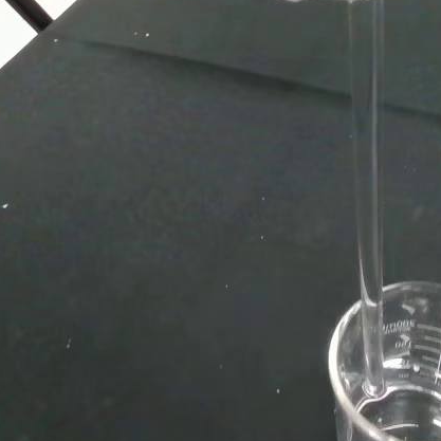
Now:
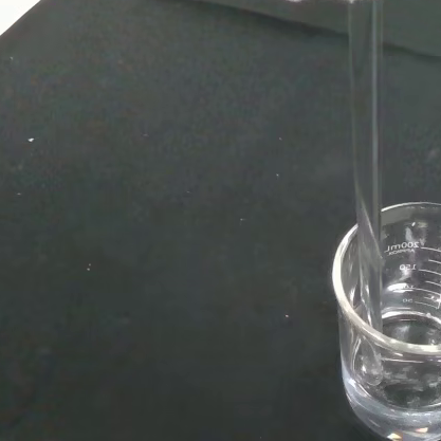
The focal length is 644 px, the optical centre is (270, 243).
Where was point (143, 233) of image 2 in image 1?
[125, 304]
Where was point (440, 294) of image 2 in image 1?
[438, 369]
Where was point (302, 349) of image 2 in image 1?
[296, 428]
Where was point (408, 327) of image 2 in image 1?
[406, 402]
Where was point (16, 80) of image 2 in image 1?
out of view
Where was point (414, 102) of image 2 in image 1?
[396, 157]
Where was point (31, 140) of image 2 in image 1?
[5, 206]
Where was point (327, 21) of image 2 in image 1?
[305, 75]
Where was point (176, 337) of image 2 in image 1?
[163, 419]
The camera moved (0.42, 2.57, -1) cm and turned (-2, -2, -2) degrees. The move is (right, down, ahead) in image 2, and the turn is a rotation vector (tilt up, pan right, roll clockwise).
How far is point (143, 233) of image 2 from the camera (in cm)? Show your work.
Match in image 1: (125, 304)
Lens distortion: small
Corrected for the turn = (125, 304) rotated by (2, 2, 2) degrees = (147, 276)
Disparity in y = 276 - 233 = 43 px
Pixels from centre = 276 - 243 = 33 px
Depth = (focal length × move down - pixels from centre × move ahead) / disparity = (644 × 2.57 - 33 × (-1)) / 43 = (1655.08 - (-33)) / 43 = 1688.08 / 43 = 39.3 cm
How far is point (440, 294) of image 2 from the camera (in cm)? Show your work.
Match in image 1: (438, 369)
Lens distortion: small
Corrected for the turn = (438, 369) rotated by (2, 2, 2) degrees = (457, 353)
Disparity in y = 353 - 294 = 59 px
Pixels from centre = 353 - 243 = 110 px
Depth = (focal length × move down - pixels from centre × move ahead) / disparity = (644 × 2.57 - 110 × (-1)) / 59 = (1655.08 - (-110)) / 59 = 1765.08 / 59 = 29.9 cm
